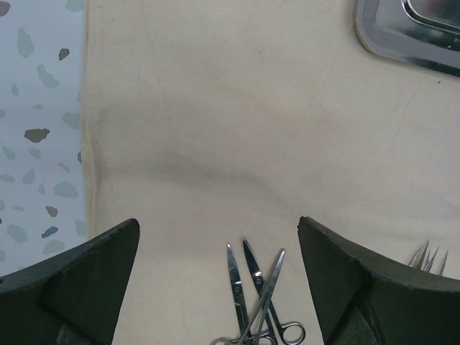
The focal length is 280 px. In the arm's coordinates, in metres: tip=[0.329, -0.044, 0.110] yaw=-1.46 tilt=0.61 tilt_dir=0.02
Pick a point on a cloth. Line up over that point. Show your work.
Cloth: at (240, 118)
Where the gripper would land: (217, 178)
Error right in the picture ≈ 0.020 m
Error up in the picture ≈ 0.050 m
Picture right, in the arm's axes = (cos(yaw), sin(yaw)) = (cos(-1.46), sin(-1.46)) = (0.111, -0.994)
Picture up, in the arm's axes = (-sin(yaw), cos(yaw)) = (0.994, 0.111)
Move = error right × picture right + error up × picture up = 0.020 × (0.111, -0.994) + 0.050 × (0.994, 0.111) = (0.052, -0.014) m
Target = tip + move = (0.329, -0.044) + (0.052, -0.014) = (0.381, -0.058) m
Length of the move = √(0.052² + (-0.014)²) = 0.054 m
Lined up already (within 0.02 m)? 0.054 ≥ 0.02, so no
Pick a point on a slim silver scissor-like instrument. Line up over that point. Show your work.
Slim silver scissor-like instrument: at (256, 273)
Where the gripper would land: (217, 178)
Error right in the picture ≈ 0.037 m
Error up in the picture ≈ -0.095 m
Picture right, in the arm's axes = (cos(yaw), sin(yaw)) = (cos(-1.46), sin(-1.46)) = (0.111, -0.994)
Picture up, in the arm's axes = (-sin(yaw), cos(yaw)) = (0.994, 0.111)
Move = error right × picture right + error up × picture up = 0.037 × (0.111, -0.994) + (-0.095) × (0.994, 0.111) = (-0.090, -0.047) m
Target = tip + move = (0.329, -0.044) + (-0.090, -0.047) = (0.239, -0.091) m
Length of the move = √((-0.090)² + (-0.047)²) = 0.102 m
Lined up already (within 0.02 m)? 0.102 ≥ 0.02, so no
